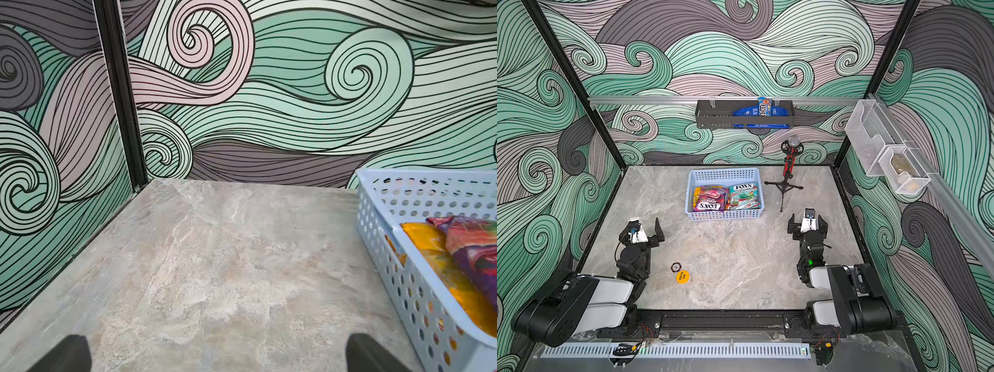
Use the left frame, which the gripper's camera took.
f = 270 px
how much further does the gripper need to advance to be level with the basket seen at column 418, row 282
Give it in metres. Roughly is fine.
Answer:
0.11 meters
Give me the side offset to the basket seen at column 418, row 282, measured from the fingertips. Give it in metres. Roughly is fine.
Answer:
right by 0.17 meters
